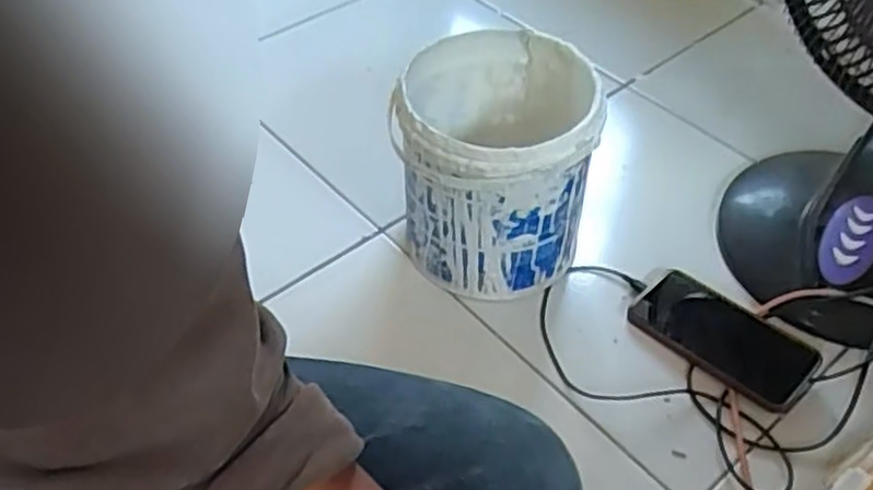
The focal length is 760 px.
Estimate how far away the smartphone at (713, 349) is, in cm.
71.0
